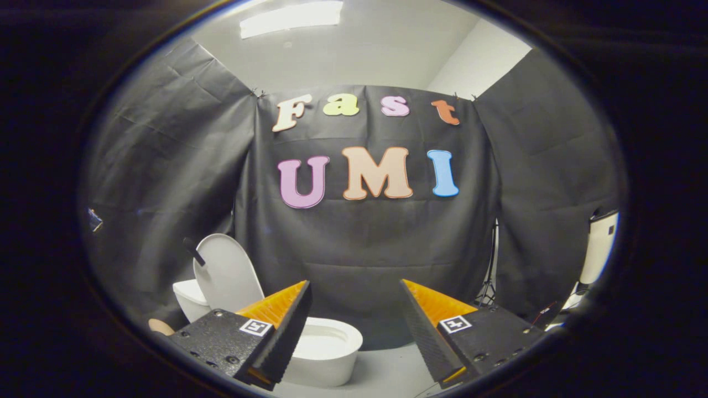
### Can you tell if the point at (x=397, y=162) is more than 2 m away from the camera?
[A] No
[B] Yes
A

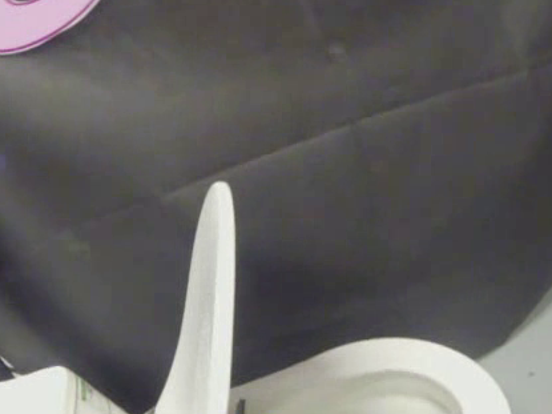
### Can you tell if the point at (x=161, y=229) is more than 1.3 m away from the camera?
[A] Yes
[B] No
B

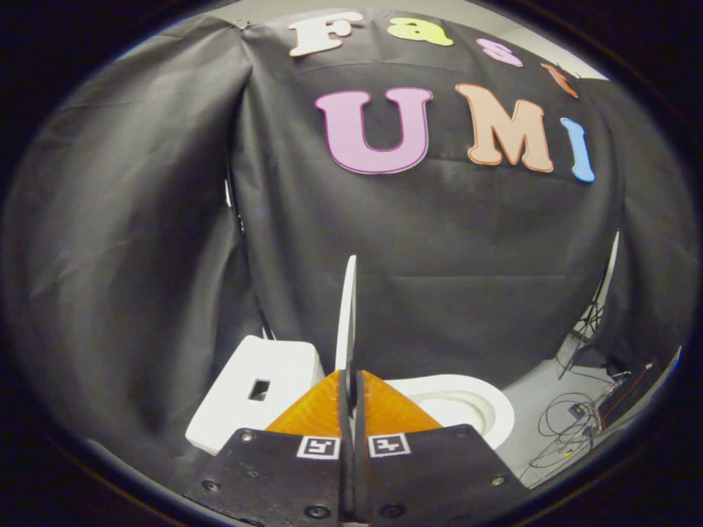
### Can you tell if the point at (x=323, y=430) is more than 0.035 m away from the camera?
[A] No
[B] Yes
B

